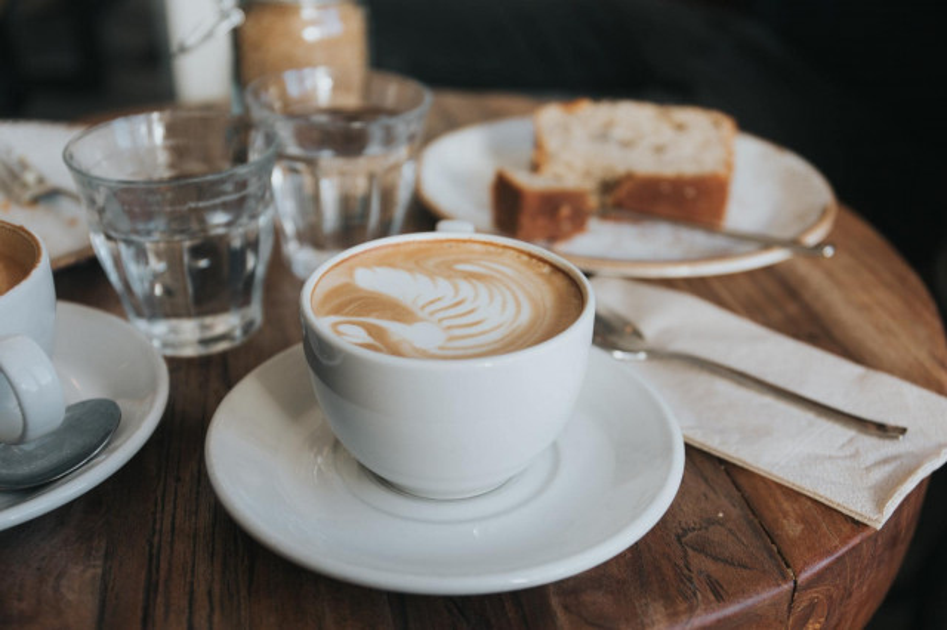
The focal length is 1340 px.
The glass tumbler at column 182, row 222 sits 50.9 centimetres from the camera.
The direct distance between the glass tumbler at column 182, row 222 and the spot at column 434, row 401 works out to 16.1 centimetres.
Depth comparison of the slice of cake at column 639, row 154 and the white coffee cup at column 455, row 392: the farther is the slice of cake.
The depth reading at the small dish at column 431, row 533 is 40.6 centimetres.
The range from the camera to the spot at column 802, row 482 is 44.3 centimetres.
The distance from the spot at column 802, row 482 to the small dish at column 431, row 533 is 12.7 centimetres.
